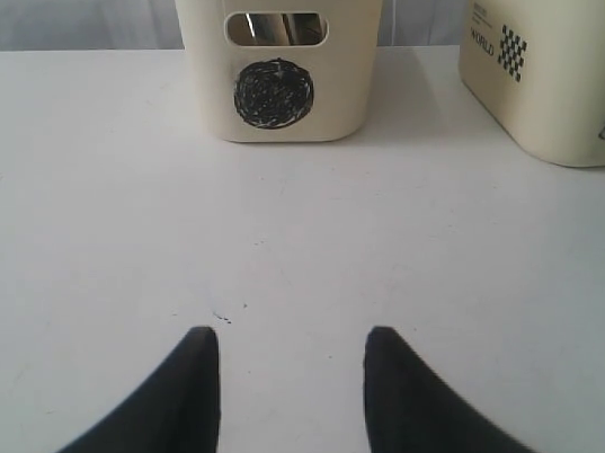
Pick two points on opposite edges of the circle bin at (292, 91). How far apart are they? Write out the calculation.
Physical size ≈ 15.5 cm
Opposite edges: (187, 57), (374, 57)
Size in the image = 374 - 187 = 187 px
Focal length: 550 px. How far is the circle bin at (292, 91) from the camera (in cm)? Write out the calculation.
Depth = focal length × physical size / size in the image = 550 × 15.5 / 187 = 45.6 cm
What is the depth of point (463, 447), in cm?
7.4
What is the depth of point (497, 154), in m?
0.479
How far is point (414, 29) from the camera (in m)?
0.736
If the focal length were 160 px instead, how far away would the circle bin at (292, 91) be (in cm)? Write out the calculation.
Depth = focal length × physical size / size in the image = 160 × 15.5 / 187 = 13.3 cm
